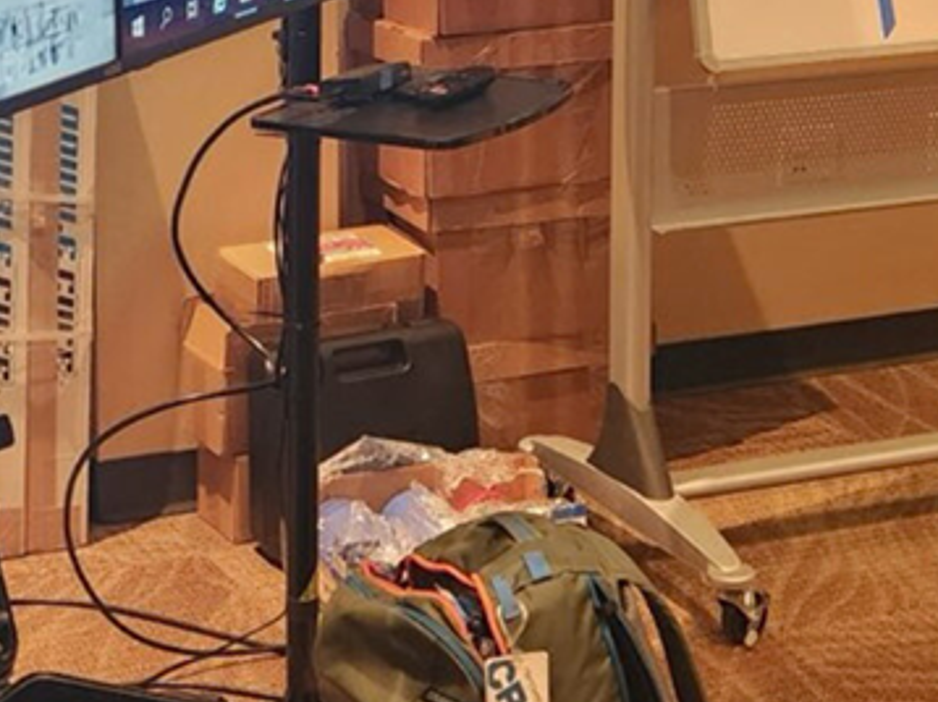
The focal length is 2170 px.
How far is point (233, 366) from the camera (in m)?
3.061
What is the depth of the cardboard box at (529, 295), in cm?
319.7
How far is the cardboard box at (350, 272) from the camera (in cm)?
309.2
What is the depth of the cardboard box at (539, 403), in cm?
324.8
